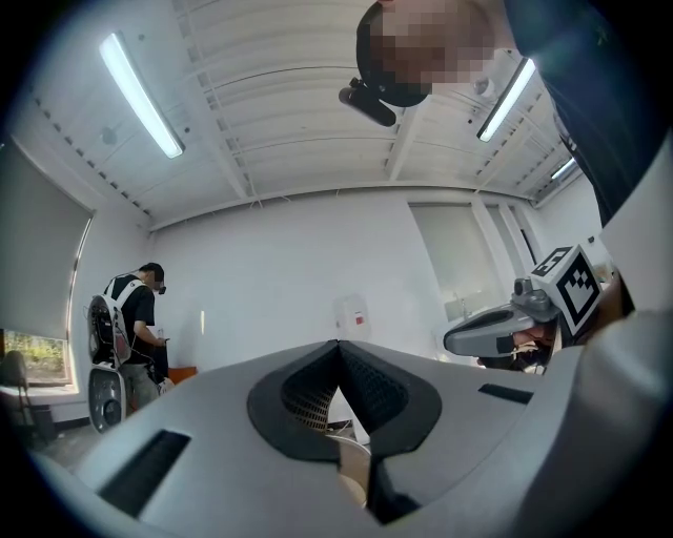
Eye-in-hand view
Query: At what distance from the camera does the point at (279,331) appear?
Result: Its depth is about 155.9 centimetres.
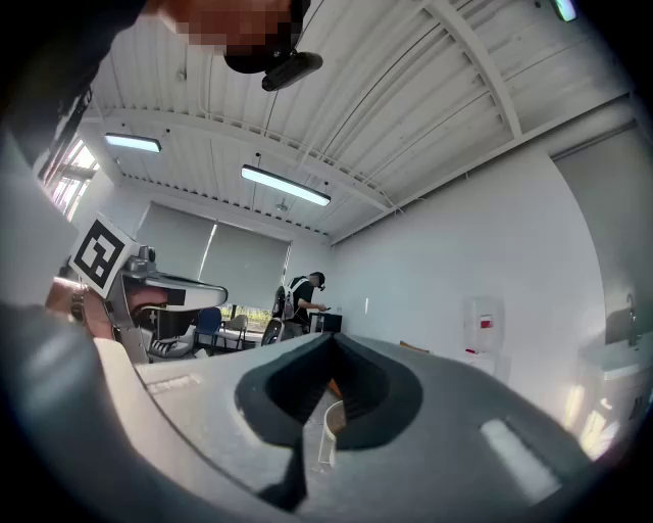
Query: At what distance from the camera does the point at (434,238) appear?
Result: Its depth is about 174.6 centimetres.
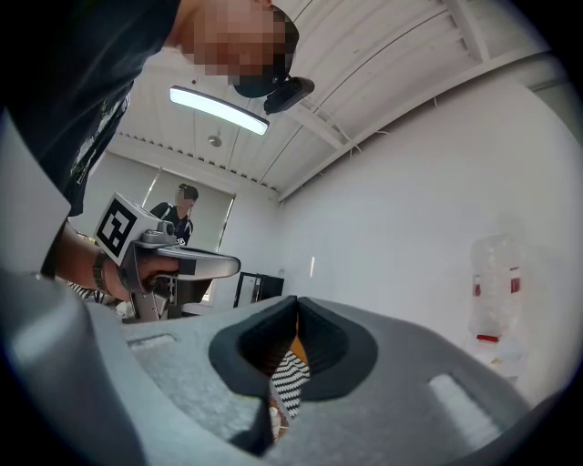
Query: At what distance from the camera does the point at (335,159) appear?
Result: Its depth is about 201.4 centimetres.
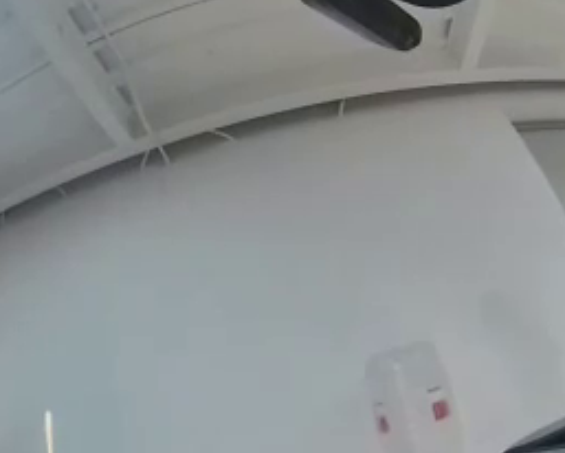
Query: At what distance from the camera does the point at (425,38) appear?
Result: Its depth is about 186.9 centimetres.
